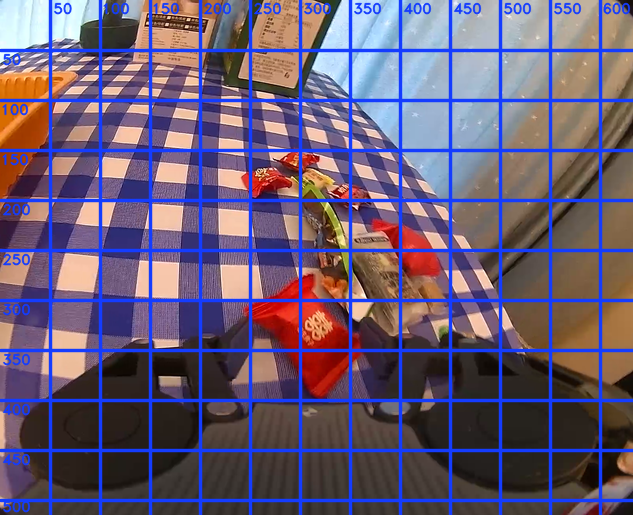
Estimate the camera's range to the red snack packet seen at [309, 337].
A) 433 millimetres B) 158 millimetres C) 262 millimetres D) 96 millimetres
B
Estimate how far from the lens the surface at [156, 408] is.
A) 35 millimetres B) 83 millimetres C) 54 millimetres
C
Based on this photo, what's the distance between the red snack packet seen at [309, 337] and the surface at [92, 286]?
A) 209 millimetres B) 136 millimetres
B
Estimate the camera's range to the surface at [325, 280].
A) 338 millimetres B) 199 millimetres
B
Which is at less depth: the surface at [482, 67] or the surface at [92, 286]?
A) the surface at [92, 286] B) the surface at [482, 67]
A
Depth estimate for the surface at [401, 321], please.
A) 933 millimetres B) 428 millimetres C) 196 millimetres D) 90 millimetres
C
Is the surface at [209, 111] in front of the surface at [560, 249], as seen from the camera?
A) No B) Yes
B
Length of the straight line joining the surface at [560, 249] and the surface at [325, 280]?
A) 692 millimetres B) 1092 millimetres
B
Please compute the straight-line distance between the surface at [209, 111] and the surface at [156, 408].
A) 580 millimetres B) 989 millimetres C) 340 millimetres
C
